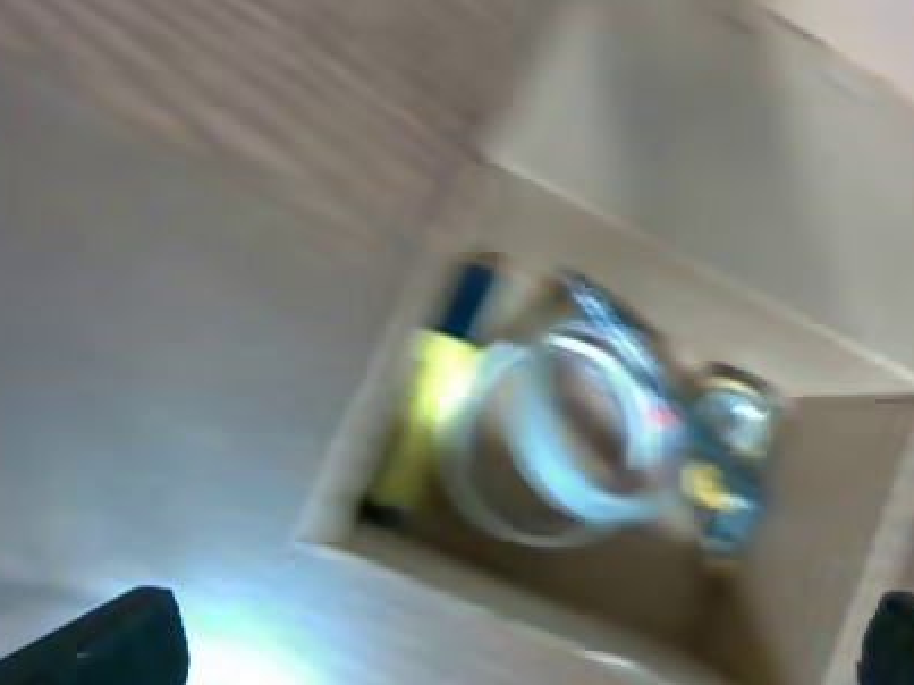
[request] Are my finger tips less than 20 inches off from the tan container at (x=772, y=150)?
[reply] Yes.
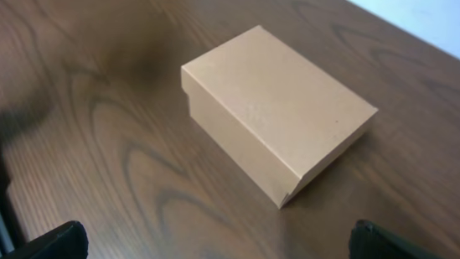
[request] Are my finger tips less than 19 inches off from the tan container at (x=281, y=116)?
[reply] Yes.
